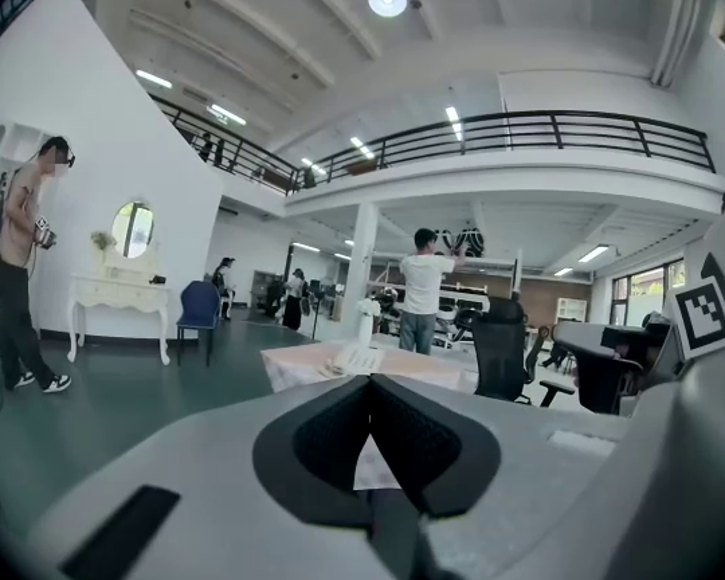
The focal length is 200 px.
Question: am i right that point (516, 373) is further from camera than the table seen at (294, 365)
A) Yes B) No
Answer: A

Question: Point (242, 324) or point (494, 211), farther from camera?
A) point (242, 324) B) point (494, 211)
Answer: A

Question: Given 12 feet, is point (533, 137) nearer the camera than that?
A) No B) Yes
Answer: B

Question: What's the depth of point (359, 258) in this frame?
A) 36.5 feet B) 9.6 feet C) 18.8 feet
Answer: B

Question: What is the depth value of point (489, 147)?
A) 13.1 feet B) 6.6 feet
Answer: B

